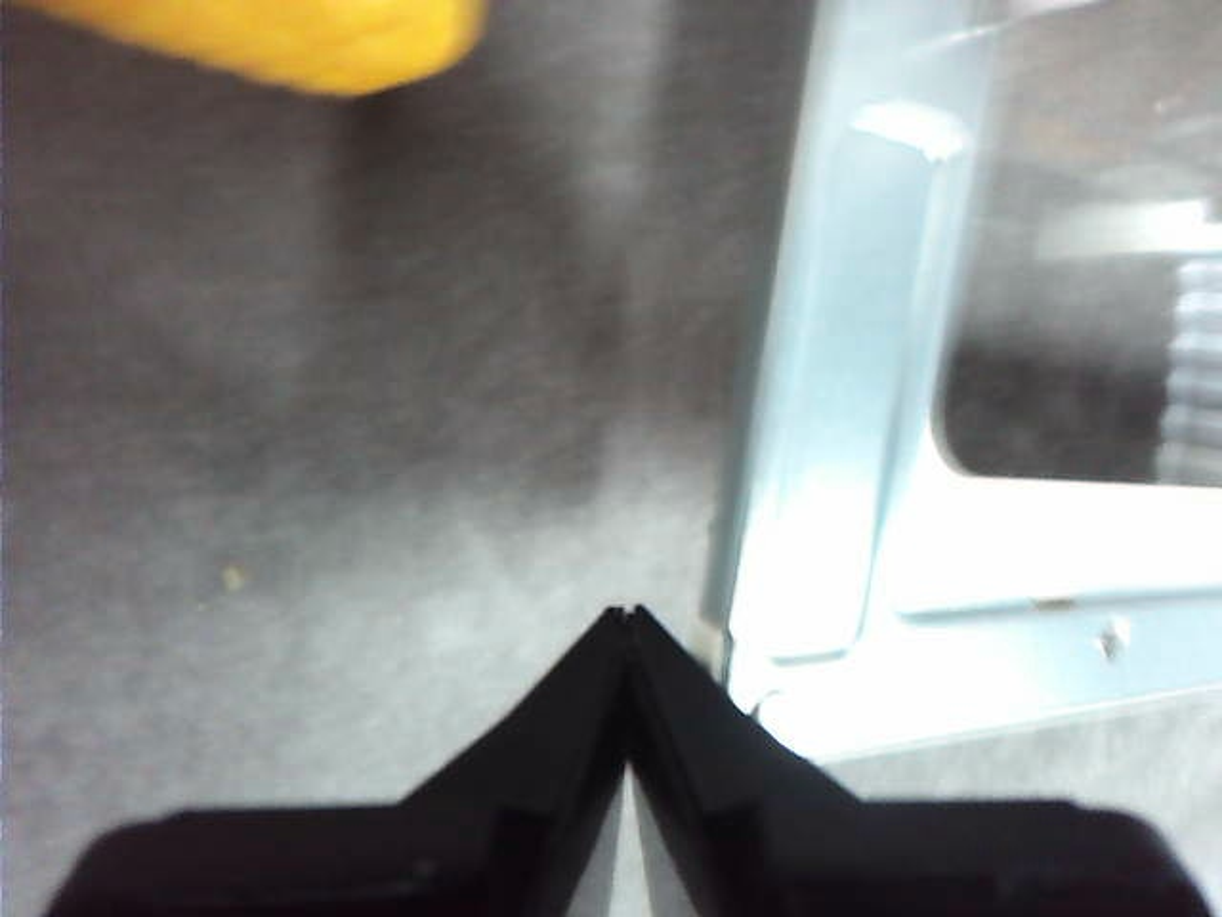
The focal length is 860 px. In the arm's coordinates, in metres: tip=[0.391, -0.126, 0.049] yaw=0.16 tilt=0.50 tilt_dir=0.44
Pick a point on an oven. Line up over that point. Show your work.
Oven: pixel (898, 575)
Going straight down, the gripper lands at: (524, 577)
Gap right in the picture: about 0.047 m
Gap up in the picture: about 0.006 m
Picture right, in the arm's axes = (cos(yaw), sin(yaw)) = (cos(0.16), sin(0.16)) = (0.987, 0.159)
Picture up, in the arm's axes = (-sin(yaw), cos(yaw)) = (-0.159, 0.987)
Move = gap right * picture right + gap up * picture up = 0.047 * (0.987, 0.159) + 0.006 * (-0.159, 0.987) = (0.045, 0.013) m
Goal = tip + move = (0.391, -0.126) + (0.045, 0.013) = (0.436, -0.113) m
Length of the move = sqrt(0.045^2 + 0.013^2) = 0.047 m
Lined up to begin with (within 0.02 m)? 0.047 >= 0.02, so no
